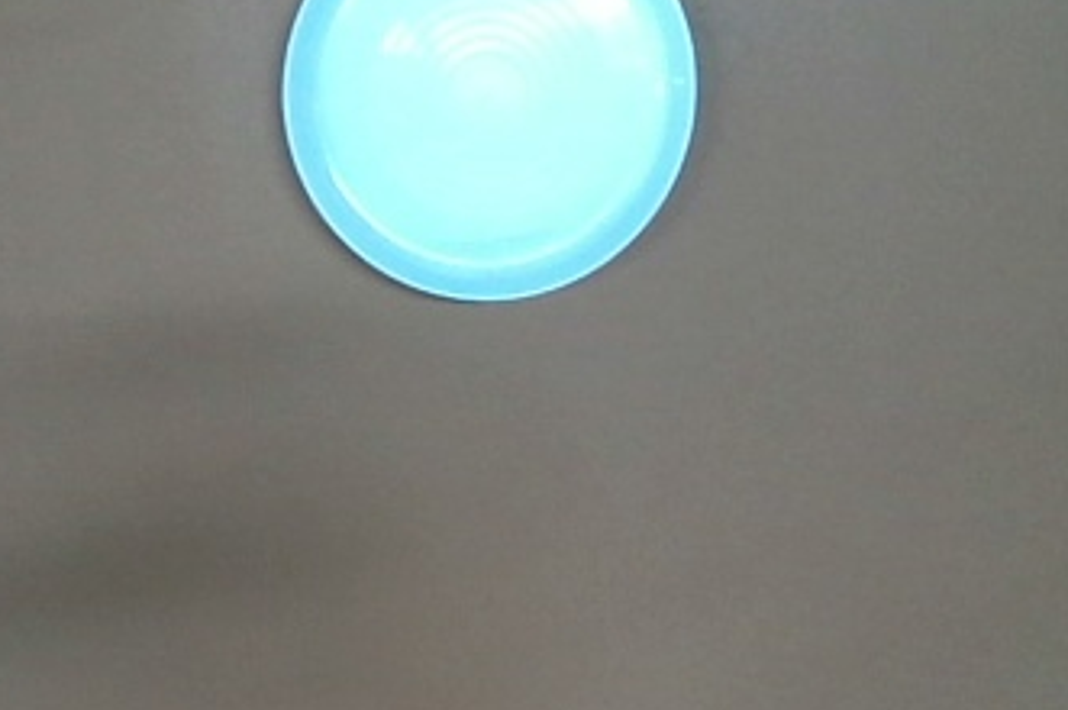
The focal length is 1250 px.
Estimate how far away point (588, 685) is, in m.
0.630
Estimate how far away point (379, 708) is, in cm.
63.1
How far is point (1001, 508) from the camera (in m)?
0.613
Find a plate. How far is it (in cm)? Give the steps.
Pixel: (488, 53)
Endpoints: (285, 88), (695, 88)
Apparent size = 695 - 285 = 410 px
True size ~ 18.6 cm
Depth = focal length * true size / apparent size = 1250 * 18.6 / 410 = 56.7 cm
